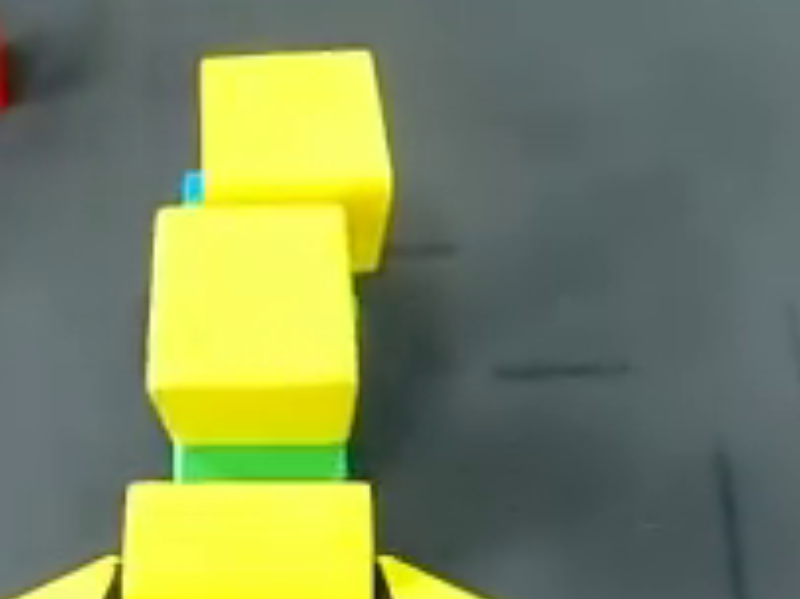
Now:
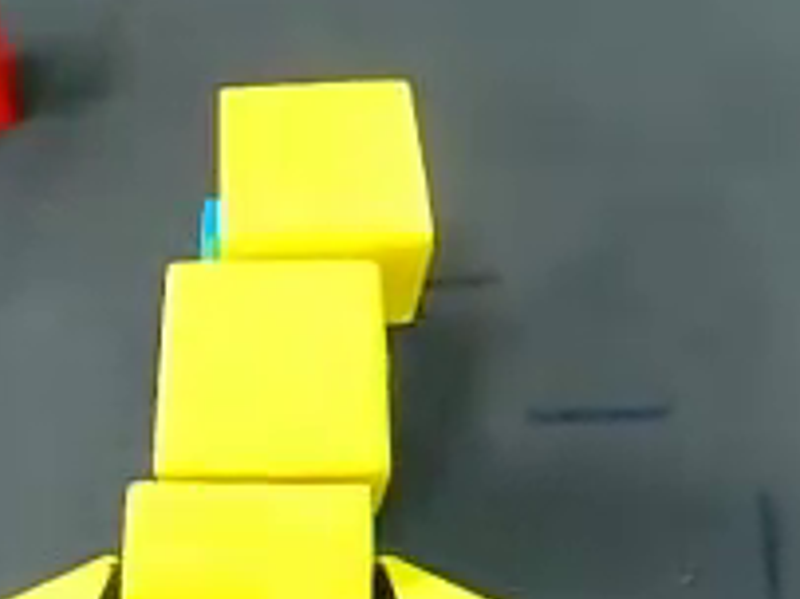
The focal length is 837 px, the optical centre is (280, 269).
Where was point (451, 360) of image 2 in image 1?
[417, 320]
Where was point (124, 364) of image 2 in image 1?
[111, 338]
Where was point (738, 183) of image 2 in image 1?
[700, 164]
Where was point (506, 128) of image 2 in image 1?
[475, 113]
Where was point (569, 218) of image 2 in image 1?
[536, 198]
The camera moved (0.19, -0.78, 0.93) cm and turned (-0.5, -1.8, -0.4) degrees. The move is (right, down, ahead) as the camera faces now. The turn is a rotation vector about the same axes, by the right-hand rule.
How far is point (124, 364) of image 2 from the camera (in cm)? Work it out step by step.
Match in image 1: (111, 338)
Lens distortion: small
With the camera's turn undone = (111, 338) rotated by (0.5, 1.8, 0.4) degrees = (138, 329)
Shift in y = 329 - 364 = -35 px
Pixels from centre = 329 - 269 = 60 px
Depth = (focal length * move down - pixels from centre * move ahead) / shift = (837 * (-0.78) - 60 * 0.93) / (-35) = (-652.86 - 55.8) / (-35) = -708.66 / (-35) = 20.2 cm
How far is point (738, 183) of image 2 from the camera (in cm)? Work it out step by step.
Match in image 1: (700, 164)
Lens distortion: too large to triangulate
Depth by eye ~ 21.5 cm
